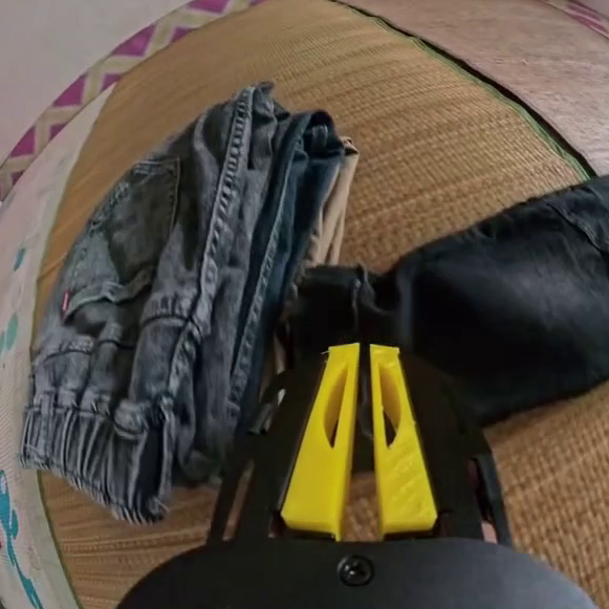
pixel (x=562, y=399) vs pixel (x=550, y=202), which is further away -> My answer is pixel (x=550, y=202).
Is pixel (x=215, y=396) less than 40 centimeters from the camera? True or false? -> true
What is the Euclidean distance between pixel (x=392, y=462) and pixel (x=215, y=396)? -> Around 15.7 centimeters.
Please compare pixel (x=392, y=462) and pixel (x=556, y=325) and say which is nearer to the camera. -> That's pixel (x=392, y=462).
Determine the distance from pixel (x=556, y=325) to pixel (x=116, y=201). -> I get 48.6 centimeters.
